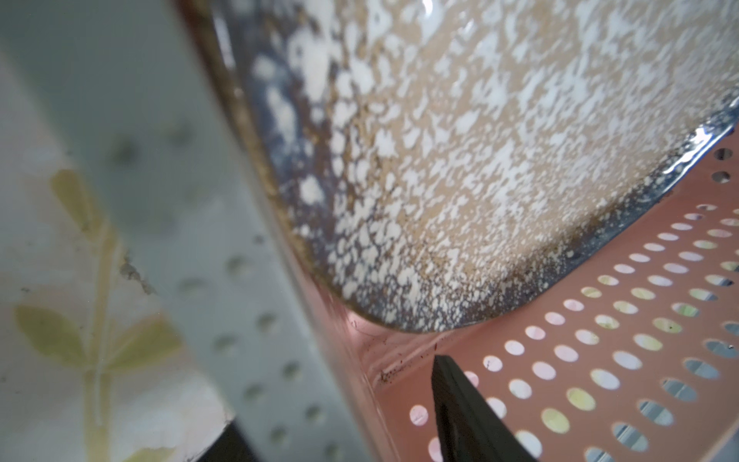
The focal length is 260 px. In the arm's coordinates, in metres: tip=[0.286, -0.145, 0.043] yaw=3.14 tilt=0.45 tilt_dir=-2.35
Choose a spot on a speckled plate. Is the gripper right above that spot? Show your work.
Speckled plate: at (463, 138)
Where the gripper would land: (346, 332)
Error right in the image ≈ 0.023 m
Error up in the image ≈ 0.076 m
Image right, in the arm's axes = (cos(yaw), sin(yaw)) = (cos(3.14), sin(3.14)) = (-1.000, 0.002)
Image up, in the arm's axes = (-sin(yaw), cos(yaw)) = (-0.002, -1.000)
Move = error right × image right + error up × image up = 0.023 × (-1.000, 0.002) + 0.076 × (-0.002, -1.000) = (-0.023, -0.076) m
Goal = tip + move = (0.286, -0.145) + (-0.023, -0.076) = (0.263, -0.221) m
Distance to move = √((-0.023)² + (-0.076)²) = 0.079 m
Lined up (within 0.02 m)? 0.079 ≥ 0.02, so no
